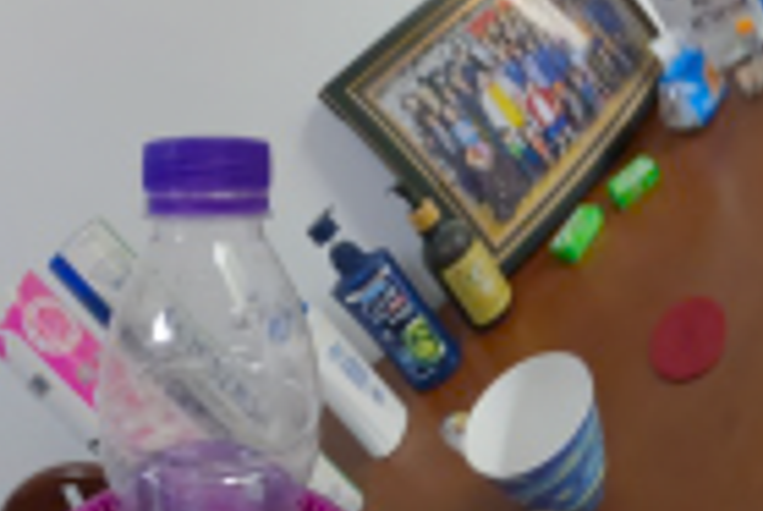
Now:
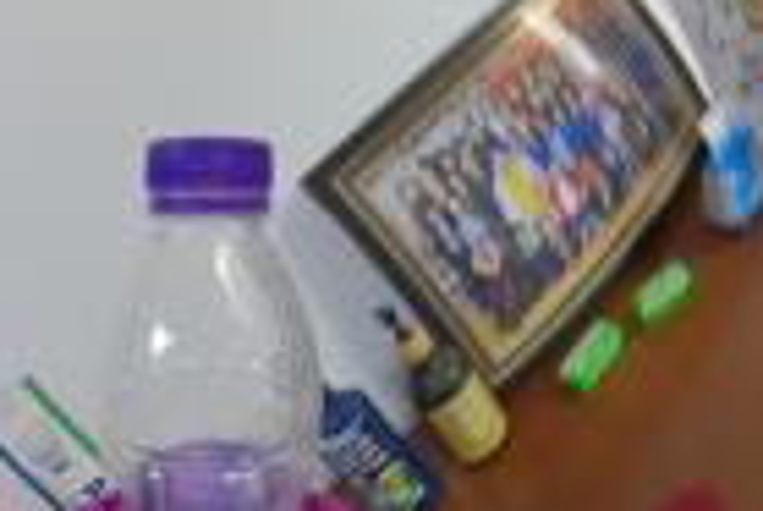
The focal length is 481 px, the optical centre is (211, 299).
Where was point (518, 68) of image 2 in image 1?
[496, 10]
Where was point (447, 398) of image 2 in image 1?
[457, 257]
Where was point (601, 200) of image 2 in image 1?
[573, 114]
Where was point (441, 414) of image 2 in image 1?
[453, 272]
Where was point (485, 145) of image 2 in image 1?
[472, 68]
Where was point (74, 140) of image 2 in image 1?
[120, 64]
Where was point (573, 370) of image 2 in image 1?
[563, 243]
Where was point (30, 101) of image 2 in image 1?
[79, 33]
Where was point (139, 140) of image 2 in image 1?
[179, 63]
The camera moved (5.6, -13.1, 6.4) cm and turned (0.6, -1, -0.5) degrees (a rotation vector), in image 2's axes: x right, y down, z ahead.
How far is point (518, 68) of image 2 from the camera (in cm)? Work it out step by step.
Match in image 1: (496, 10)
Lens distortion: too large to triangulate
Depth ~ 42.6 cm
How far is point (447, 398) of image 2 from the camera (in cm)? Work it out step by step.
Match in image 1: (457, 257)
Lens distortion: too large to triangulate
Depth ~ 40.9 cm
